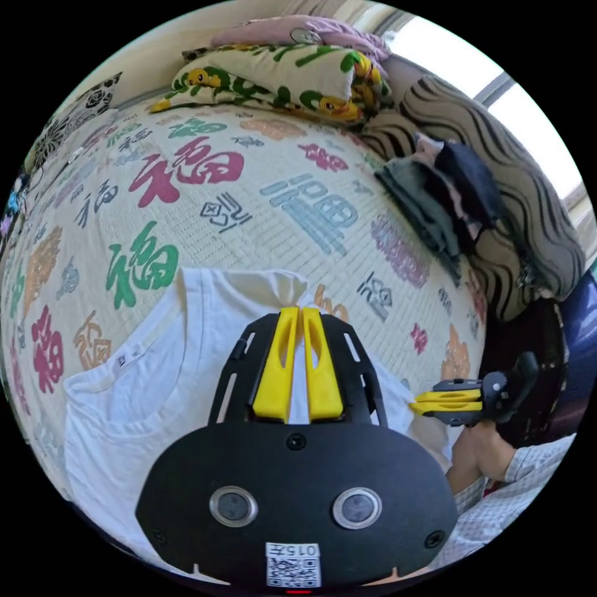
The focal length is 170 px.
How far from the camera would you say the surface at (450, 268) is? [centimeters] Roughly is fine. Just the number.

45

Report the point-to-point distance between the surface at (291, 183) and the surface at (450, 268). [centimeters] Roughly is fine. Just the number.

55

Depth estimate for the surface at (404, 232), please. [centimeters] Roughly is fine. Just the number.

40

Depth reading at the surface at (202, 242)? [centimeters] Roughly is fine. Just the number.

22

